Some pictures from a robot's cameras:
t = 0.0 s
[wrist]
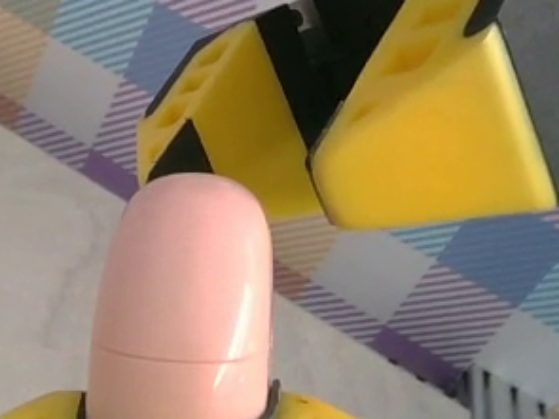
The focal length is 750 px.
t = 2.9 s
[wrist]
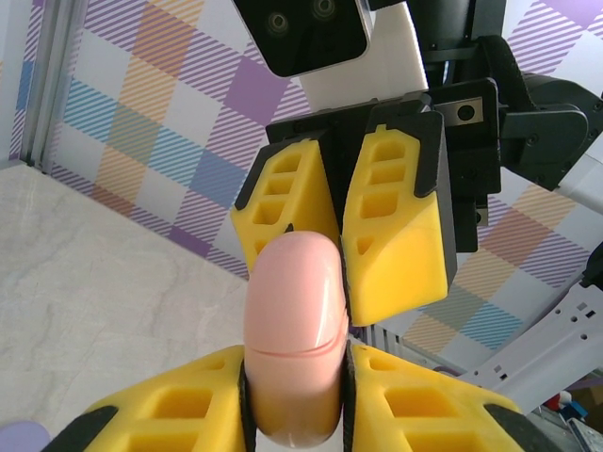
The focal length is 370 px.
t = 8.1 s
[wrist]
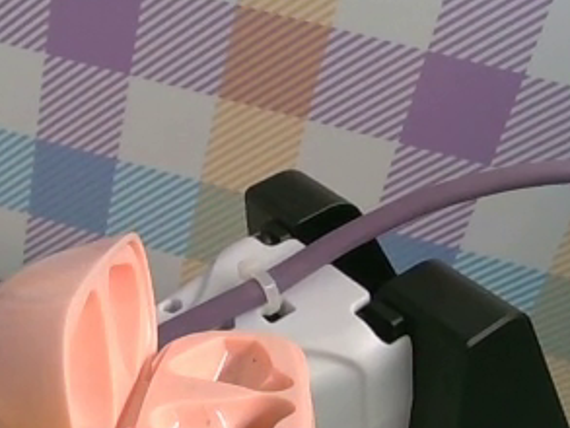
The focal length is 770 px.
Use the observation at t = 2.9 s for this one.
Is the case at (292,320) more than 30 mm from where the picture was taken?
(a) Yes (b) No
(a)
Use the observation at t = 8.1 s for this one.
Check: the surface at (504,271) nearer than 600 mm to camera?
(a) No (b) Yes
(a)
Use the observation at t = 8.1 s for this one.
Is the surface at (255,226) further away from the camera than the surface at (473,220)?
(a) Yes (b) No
(b)
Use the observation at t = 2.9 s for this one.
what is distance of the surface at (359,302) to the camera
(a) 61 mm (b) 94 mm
(b)
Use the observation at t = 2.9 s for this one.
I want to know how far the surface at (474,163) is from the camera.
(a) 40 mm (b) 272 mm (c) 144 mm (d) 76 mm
(c)
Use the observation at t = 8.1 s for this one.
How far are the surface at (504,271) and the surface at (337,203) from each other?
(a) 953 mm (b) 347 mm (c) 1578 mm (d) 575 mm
(d)
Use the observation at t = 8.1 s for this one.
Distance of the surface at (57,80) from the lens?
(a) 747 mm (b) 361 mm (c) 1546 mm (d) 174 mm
(a)
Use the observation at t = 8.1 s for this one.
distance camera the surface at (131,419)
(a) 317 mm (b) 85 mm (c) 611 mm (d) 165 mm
(b)
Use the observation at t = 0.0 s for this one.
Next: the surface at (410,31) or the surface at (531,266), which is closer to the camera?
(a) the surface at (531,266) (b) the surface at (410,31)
(b)
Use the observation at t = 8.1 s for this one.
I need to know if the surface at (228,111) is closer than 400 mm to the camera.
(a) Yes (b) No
(b)
